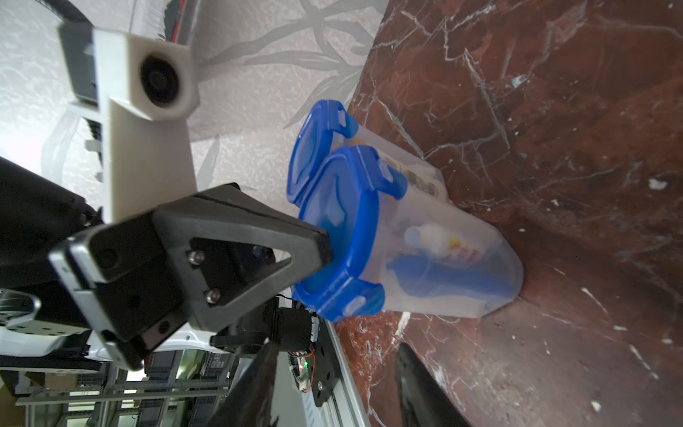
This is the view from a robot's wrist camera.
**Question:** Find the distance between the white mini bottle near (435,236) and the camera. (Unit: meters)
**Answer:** The depth of the white mini bottle near (435,236) is 0.127 m.

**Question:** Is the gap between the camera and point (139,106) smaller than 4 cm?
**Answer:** no

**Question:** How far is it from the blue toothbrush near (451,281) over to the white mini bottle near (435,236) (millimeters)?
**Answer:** The white mini bottle near (435,236) lies at a distance from the blue toothbrush near (451,281) of about 29 mm.

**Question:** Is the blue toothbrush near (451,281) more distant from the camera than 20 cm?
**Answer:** no

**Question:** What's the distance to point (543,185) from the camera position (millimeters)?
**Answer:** From where the picture was taken, point (543,185) is about 174 mm away.

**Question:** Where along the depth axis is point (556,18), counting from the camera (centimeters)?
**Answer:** In camera coordinates, point (556,18) has a depth of 19.3 cm.

